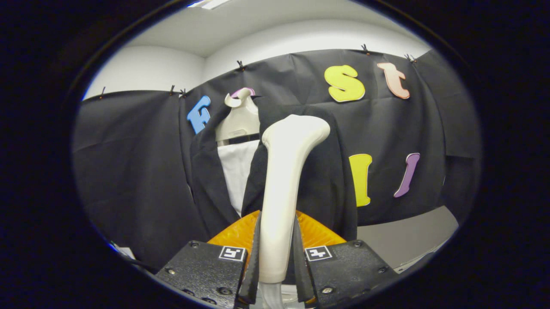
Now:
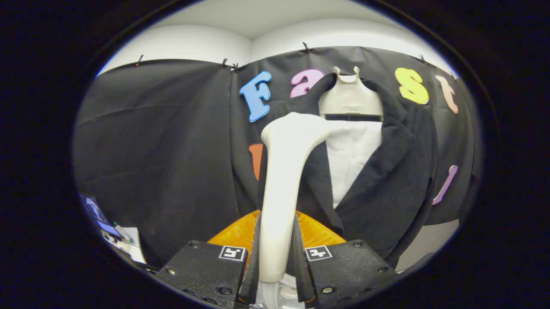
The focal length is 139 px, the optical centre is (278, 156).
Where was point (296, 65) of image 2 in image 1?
[232, 85]
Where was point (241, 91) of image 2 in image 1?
[188, 117]
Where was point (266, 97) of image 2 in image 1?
[207, 120]
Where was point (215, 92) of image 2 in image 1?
[166, 121]
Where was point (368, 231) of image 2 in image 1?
hidden
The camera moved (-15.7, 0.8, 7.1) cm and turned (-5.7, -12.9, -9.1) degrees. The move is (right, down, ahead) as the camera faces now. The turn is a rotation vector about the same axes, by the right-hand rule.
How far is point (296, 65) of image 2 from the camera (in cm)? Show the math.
In image 1: (232, 85)
Lens distortion: too large to triangulate
Estimated depth ≈ 69.1 cm
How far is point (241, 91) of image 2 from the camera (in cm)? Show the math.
In image 1: (188, 117)
Lens distortion: too large to triangulate
Estimated depth ≈ 89.6 cm
